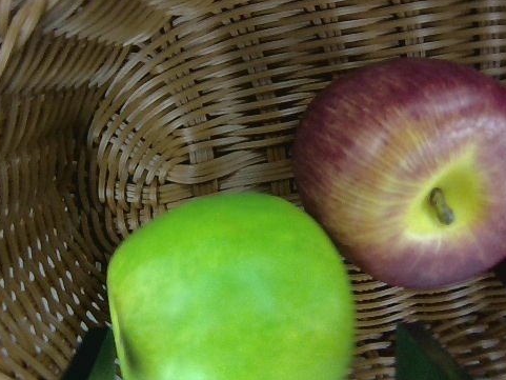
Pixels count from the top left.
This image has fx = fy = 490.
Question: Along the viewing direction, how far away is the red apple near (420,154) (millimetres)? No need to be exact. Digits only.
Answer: 144

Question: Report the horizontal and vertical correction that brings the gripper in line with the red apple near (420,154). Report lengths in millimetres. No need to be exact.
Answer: 49 to the right, 61 up

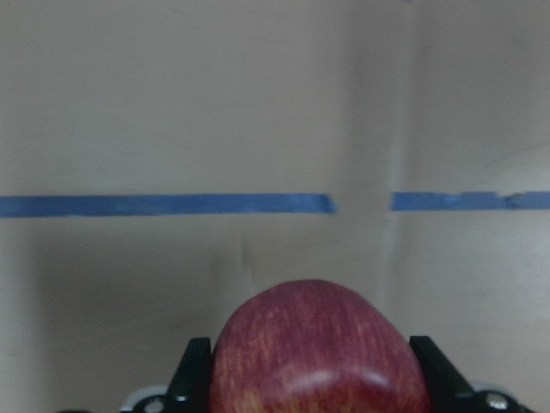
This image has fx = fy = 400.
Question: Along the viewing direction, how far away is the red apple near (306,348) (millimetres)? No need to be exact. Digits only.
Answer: 141

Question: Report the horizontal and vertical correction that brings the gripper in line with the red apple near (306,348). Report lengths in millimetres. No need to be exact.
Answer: 2 to the left, 10 up

